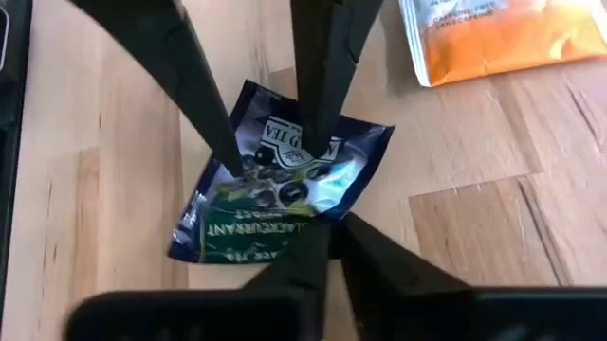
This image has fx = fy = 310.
1. For this image, determine the depth of the orange sachet at (493, 33).
a. 15.8 inches
b. 7.5 inches
c. 33.1 inches
d. 3.6 inches
d
2. Need depth of the spot at pixel (420, 189) from the camera.
a. 3.4 inches
b. 6.1 inches
c. 1.9 inches
d. 1.1 inches
a
3. Estimate how far from the lens the spot at pixel (493, 236) is.
a. 1.9 inches
b. 3.2 inches
c. 1.1 inches
b
4. How far from the camera would you say the spot at pixel (201, 227) is?
a. 3.7 inches
b. 13.0 inches
c. 24.5 inches
d. 6.9 inches
a
5. Which is closer: the spot at pixel (123, 154), the spot at pixel (534, 180)?
a. the spot at pixel (123, 154)
b. the spot at pixel (534, 180)
b
6. distance camera the spot at pixel (365, 263)
a. 3.0 inches
b. 6.1 inches
c. 12.4 inches
d. 25.2 inches
a
